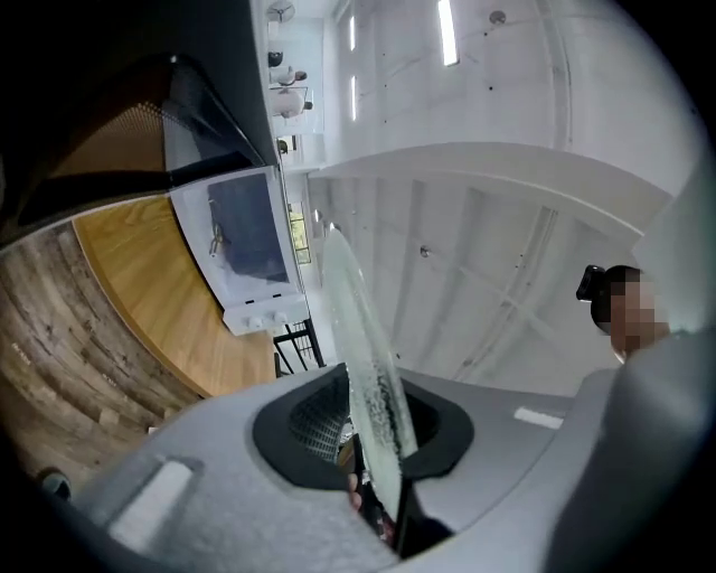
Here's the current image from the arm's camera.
Query: The surface at [229, 171] vs the surface at [253, 263], which is nearer the lens?
Result: The surface at [229, 171].
Query: The surface at [214, 334] vs the surface at [282, 336], which is nearer the lens?
Result: The surface at [214, 334].
Query: If you stretched a string from the surface at [214, 334] straight to the surface at [267, 257], how long would it be?
Result: About 24.5 cm.
Query: How distant is the surface at [232, 274] from the surface at [253, 263]?
Result: About 6.5 cm.
Query: I'm wondering how far the surface at [233, 317] is from the surface at [229, 171].
Result: About 35.7 cm.
Query: Camera distance of the surface at [233, 317]?
Result: About 39.7 cm.
Query: Is the surface at [267, 257] less than 70 cm from the camera? (yes/no)
Result: Yes.
Query: distance camera the surface at [232, 274]
Result: About 36.5 cm.
